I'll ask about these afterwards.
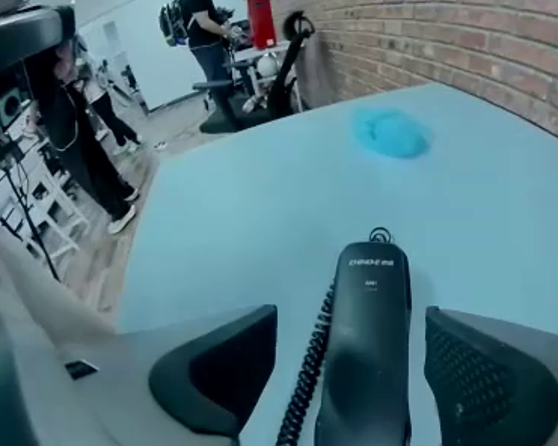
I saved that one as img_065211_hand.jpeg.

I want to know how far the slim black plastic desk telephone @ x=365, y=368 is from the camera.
10.9 centimetres.
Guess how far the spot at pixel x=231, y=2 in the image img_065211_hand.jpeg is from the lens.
288.3 centimetres.
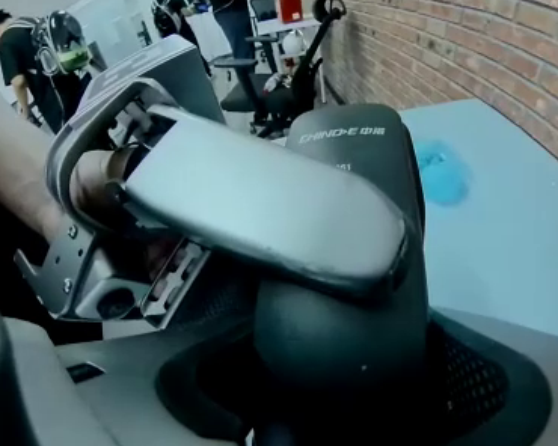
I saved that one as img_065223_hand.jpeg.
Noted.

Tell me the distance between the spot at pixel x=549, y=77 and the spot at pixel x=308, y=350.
62.3 centimetres.
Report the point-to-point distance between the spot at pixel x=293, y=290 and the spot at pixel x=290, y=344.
1.8 centimetres.
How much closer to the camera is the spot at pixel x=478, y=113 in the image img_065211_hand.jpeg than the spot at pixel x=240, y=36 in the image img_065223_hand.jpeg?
140.6 centimetres.
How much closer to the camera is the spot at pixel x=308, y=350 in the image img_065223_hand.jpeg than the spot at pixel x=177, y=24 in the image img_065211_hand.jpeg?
179.0 centimetres.
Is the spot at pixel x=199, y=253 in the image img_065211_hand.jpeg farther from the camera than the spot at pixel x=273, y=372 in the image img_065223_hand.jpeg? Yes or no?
Yes.
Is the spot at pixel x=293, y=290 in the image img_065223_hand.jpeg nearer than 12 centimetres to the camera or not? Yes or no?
Yes.
